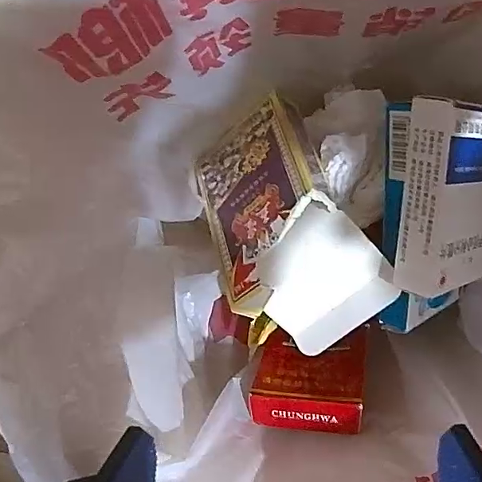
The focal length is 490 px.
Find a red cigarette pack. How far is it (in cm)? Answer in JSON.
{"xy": [311, 393], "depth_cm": 23.5}
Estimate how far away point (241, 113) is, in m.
0.205
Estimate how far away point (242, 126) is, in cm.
21.2
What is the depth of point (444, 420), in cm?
21.2
